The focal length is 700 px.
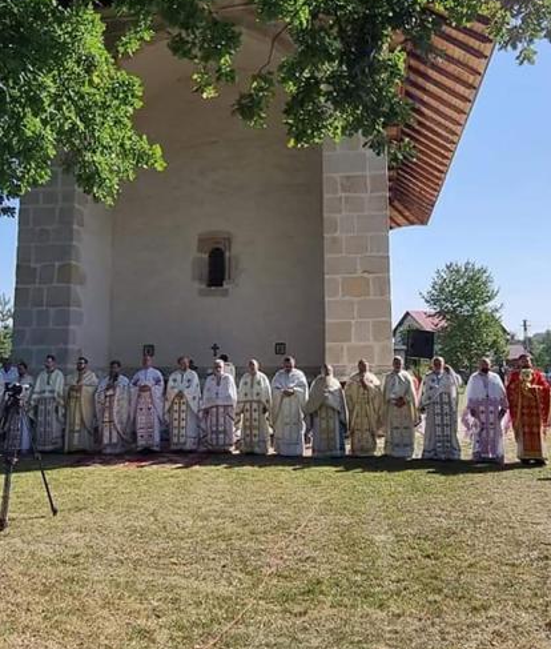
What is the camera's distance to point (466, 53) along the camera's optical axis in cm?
1044

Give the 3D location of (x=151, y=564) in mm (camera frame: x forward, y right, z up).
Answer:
(5116, -870, -1672)

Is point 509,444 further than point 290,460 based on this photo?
Yes

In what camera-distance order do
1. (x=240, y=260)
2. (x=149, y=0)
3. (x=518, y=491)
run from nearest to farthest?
(x=149, y=0) < (x=518, y=491) < (x=240, y=260)

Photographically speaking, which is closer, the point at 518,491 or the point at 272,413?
the point at 518,491

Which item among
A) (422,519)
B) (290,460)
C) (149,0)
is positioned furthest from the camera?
(290,460)

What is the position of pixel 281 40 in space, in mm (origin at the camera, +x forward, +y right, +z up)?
(12527, 108, 5204)

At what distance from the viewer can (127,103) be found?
29.3 feet

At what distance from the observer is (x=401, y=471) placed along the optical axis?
9.07 m

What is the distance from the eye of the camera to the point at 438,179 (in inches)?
752

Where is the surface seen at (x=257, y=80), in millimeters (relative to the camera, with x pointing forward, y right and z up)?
(5838, -153, 2073)

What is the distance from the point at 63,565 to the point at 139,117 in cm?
1221

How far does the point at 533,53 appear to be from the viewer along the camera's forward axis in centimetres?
517

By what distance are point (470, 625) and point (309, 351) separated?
1041 centimetres

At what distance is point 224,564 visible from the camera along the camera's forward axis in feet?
16.8

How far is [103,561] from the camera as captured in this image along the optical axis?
516cm

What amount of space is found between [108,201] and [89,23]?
2349 millimetres

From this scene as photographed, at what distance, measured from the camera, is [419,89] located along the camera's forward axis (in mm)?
12968

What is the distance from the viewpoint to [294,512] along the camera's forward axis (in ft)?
21.9

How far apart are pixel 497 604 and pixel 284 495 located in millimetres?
3442

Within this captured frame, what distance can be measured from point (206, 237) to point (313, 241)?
2.31 metres

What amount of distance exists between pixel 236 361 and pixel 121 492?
22.8 feet

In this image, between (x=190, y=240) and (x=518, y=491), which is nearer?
(x=518, y=491)
